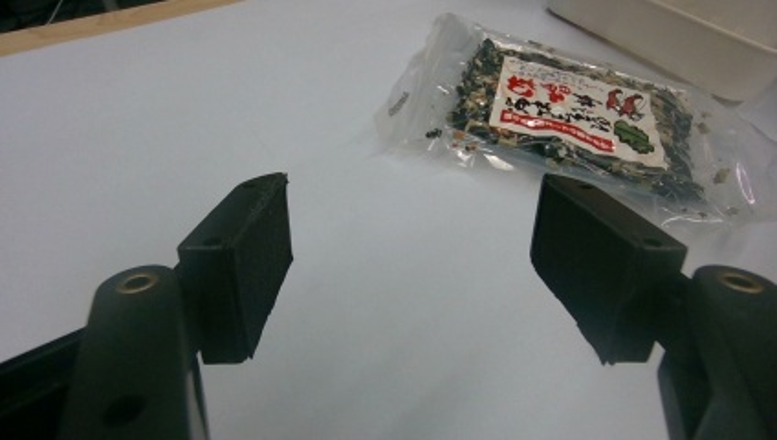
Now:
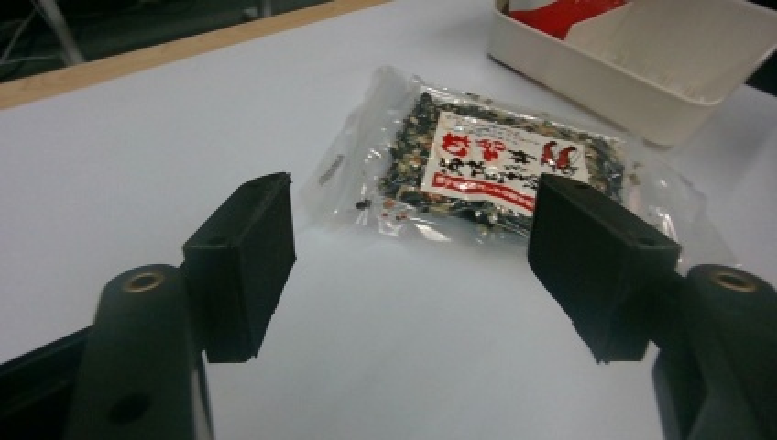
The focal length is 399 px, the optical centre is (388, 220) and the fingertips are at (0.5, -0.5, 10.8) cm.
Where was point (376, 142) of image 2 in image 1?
[442, 80]
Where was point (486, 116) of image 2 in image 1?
[549, 63]
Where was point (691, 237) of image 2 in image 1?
[763, 180]
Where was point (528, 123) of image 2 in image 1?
[592, 72]
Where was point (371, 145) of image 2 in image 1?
[437, 83]
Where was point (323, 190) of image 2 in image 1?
[393, 121]
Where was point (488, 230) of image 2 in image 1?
[556, 163]
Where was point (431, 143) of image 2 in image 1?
[497, 84]
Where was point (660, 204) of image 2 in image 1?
[732, 151]
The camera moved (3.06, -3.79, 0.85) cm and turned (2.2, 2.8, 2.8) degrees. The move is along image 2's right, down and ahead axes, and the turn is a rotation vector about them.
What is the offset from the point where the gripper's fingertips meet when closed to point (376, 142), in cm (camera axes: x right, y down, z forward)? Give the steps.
In image 1: (442, 80)
Lens distortion: small
Corrected for the turn = (442, 80) rotated by (-2.2, -2.8, -2.8) degrees = (415, 96)
Parallax in y = 96 − 142 = -46 px
Pixels from centre = 96 − 220 = -124 px
Depth = (focal length × move down − pixels from centre × move ahead) / parallax = (399 × (-3.79) − (-124) × 0.85) / (-46) = (-1512.21 − (-105.4)) / (-46) = -1406.81 / (-46) = 30.6 cm
Right of the camera = (x − centre x) × depth / focal length = (376 − 388) × 30.6 / 399 = -0.9 cm
Down from the camera = (y − centre y) × depth / focal length = (142 − 220) × 30.6 / 399 = -6.0 cm
Offset = (right, down, depth) − fingertips = (-0.9, -6.0, 30.6) − (0.5, -0.5, 10.8) = (-1.4, -5.5, 19.8) cm
If I closed now, would that point be between the fingertips? no
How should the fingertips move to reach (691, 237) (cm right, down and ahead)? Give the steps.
In image 1: (763, 180)
Lens distortion: small
Corrected for the turn = (763, 180) rotated by (-2.2, -2.8, -2.8) degrees = (725, 180)
Parallax in y = 180 − 237 = -57 px
Pixels from centre = 180 − 220 = -40 px
Depth = (focal length × move down − pixels from centre × move ahead) / parallax = (399 × (-3.79) − (-40) × 0.85) / (-57) = (-1512.21 − (-34)) / (-57) = -1478.21 / (-57) = 25.9 cm
Right of the camera ≈ 19.9 cm
Down from the camera ≈ 1.1 cm
Offset = (right, down, depth) − fingertips = (19.9, 1.1, 25.9) − (0.5, -0.5, 10.8) = (19.4, 1.6, 15.1) cm
If I closed now, would that point be between the fingertips? no
